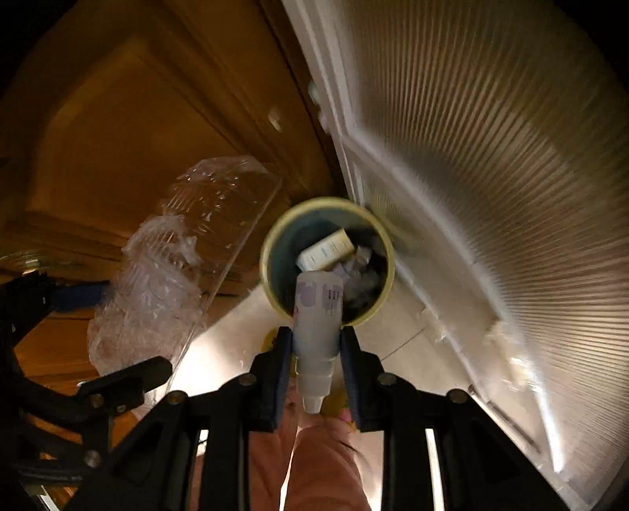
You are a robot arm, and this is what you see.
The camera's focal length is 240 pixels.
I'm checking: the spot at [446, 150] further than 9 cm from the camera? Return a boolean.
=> true
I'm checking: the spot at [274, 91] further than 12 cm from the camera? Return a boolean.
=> true
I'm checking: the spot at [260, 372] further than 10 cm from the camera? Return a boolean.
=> false
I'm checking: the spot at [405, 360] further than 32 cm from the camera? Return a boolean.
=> true
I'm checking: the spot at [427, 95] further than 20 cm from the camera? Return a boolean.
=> false
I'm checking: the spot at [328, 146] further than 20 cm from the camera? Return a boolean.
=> true
